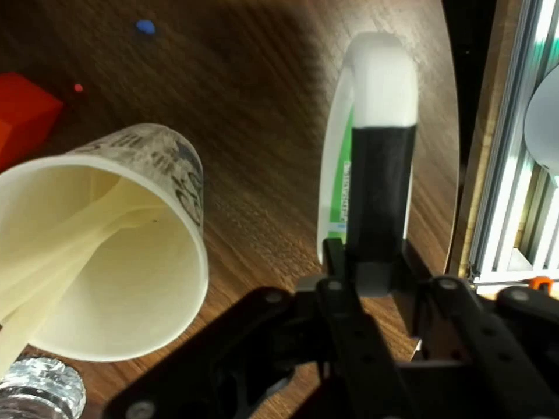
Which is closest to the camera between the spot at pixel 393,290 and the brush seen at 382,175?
the brush seen at 382,175
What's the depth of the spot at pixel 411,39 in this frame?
24.7 centimeters
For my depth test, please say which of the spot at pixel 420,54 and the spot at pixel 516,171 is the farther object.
the spot at pixel 516,171
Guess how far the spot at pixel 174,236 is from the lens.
22.4 centimeters
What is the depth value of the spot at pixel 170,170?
18.4 centimeters
